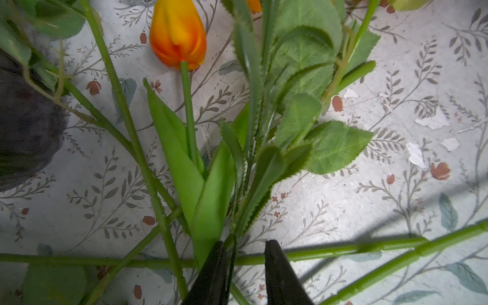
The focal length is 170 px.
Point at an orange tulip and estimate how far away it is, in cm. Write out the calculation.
Location: (177, 35)
Edges: (149, 35), (205, 35)
Span in the image = 205 − 149 = 56 px
Actual span ≈ 3.4 cm
Distance = focal length × actual span / span in the image = 170 × 3.4 / 56 = 10.3 cm
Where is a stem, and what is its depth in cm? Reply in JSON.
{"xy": [163, 225], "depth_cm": 11.2}
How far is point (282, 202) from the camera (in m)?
0.120
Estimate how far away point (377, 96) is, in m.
0.118
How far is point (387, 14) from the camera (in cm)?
11.9
